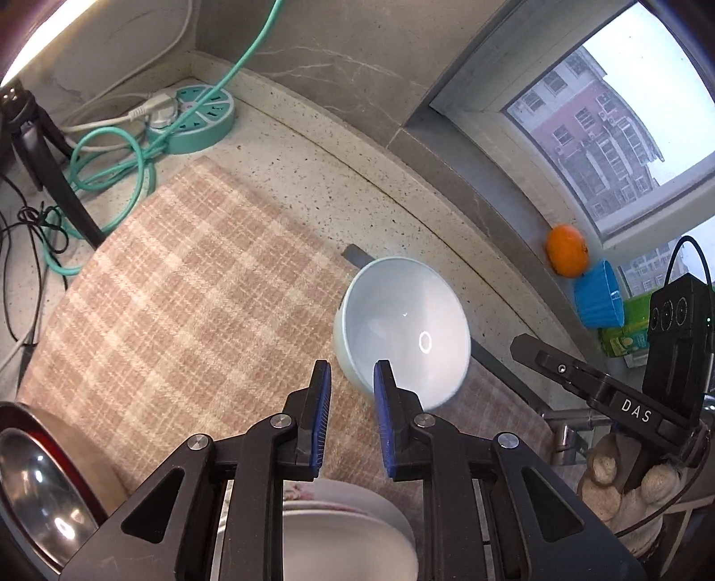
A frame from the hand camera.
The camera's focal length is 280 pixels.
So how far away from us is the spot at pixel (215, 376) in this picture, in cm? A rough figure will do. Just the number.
17
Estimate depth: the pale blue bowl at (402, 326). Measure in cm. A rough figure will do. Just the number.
21
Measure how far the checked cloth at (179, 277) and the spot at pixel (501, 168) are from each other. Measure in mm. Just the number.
425
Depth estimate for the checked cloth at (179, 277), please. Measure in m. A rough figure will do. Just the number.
0.18
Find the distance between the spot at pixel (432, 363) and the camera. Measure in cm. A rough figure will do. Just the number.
20
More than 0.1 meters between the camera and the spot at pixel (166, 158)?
Yes.
